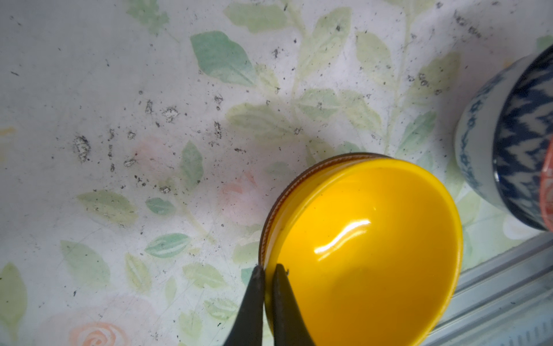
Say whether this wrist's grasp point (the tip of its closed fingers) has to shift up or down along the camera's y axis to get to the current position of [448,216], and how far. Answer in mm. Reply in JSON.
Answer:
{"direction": "up", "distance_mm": 28}

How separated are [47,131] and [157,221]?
9.8 centimetres

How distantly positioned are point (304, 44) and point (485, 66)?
0.161 m

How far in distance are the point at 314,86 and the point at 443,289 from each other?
0.145 m

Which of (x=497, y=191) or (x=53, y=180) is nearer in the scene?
(x=497, y=191)

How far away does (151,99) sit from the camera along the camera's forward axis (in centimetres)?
14.6

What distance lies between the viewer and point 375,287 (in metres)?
0.126

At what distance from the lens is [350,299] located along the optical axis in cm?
12.7

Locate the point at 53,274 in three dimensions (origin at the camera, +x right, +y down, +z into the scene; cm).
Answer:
(-17.7, 8.3, 15.9)

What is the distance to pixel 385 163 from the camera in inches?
3.48

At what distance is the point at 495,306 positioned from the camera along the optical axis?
21.2cm

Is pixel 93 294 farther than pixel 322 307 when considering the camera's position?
Yes

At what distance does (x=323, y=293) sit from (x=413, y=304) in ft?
0.165

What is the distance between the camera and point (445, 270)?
104mm

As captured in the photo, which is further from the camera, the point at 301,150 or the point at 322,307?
the point at 301,150

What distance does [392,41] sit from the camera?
157 mm

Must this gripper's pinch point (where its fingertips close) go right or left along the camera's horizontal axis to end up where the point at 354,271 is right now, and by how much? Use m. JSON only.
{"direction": "right", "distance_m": 0.059}

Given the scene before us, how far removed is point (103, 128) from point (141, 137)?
27mm

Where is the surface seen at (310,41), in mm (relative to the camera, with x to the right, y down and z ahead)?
(32, -91, 151)

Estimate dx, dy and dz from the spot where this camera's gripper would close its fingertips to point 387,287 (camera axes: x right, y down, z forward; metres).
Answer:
(0.075, 0.020, 0.029)

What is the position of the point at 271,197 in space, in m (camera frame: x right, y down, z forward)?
(0.002, 0.025, 0.167)

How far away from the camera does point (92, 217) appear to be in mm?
155

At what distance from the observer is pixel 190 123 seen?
151 mm

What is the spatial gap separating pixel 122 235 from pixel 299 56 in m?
0.197

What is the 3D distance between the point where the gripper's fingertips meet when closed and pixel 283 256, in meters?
0.028
